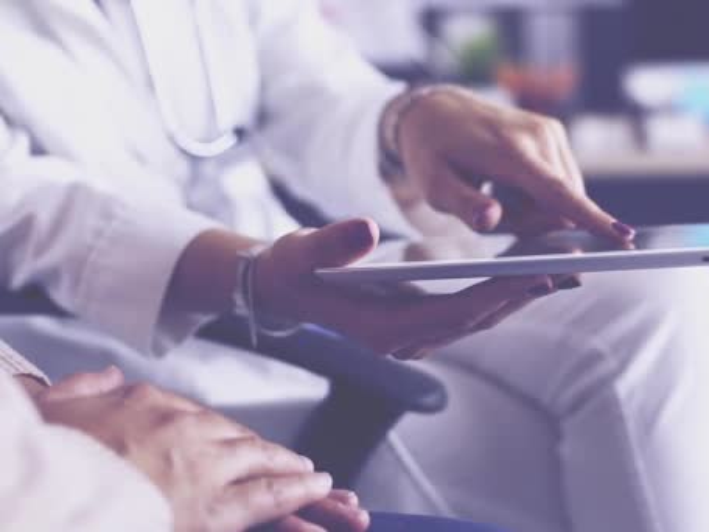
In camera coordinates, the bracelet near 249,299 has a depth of 856mm.
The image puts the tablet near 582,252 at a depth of 778mm.
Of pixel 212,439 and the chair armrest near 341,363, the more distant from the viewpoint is the chair armrest near 341,363.
